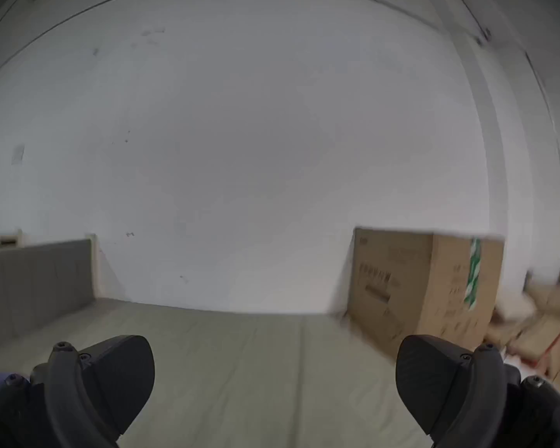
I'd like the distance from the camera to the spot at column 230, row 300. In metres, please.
Approximately 1.109 metres.
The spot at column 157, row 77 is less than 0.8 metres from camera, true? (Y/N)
N.
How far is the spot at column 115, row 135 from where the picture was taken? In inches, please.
Approximately 40.4 inches.
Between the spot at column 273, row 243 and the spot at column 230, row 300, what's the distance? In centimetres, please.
Approximately 38.7 centimetres.
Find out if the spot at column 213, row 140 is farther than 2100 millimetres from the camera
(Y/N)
N.
